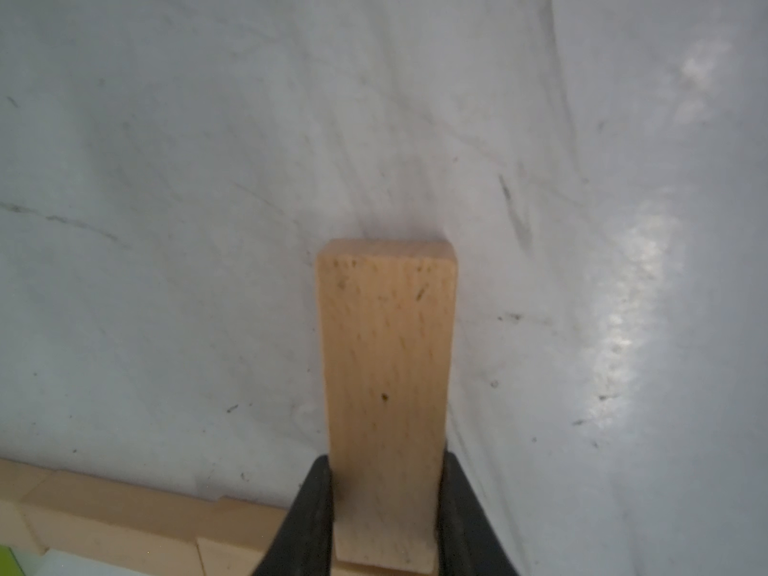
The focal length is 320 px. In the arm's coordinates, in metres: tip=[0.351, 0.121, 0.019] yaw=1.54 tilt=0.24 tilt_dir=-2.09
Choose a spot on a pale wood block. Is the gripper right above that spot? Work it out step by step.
Pale wood block: pixel (387, 349)
Where the gripper would land: (388, 472)
Offset right in the picture ≈ 0.002 m
Offset up in the picture ≈ 0.044 m
Picture right, in the arm's axes = (cos(yaw), sin(yaw)) = (cos(1.54), sin(1.54)) = (0.031, 1.000)
Picture up, in the arm's axes = (-sin(yaw), cos(yaw)) = (-1.000, 0.031)
Move = offset right * picture right + offset up * picture up = 0.002 * (0.031, 1.000) + 0.044 * (-1.000, 0.031) = (-0.044, 0.003) m
Goal = tip + move = (0.351, 0.121) + (-0.044, 0.003) = (0.307, 0.124) m
Length of the move = sqrt((-0.044)^2 + 0.003^2) = 0.044 m
Lined up (within 0.02 m)? 0.044 >= 0.02, so no
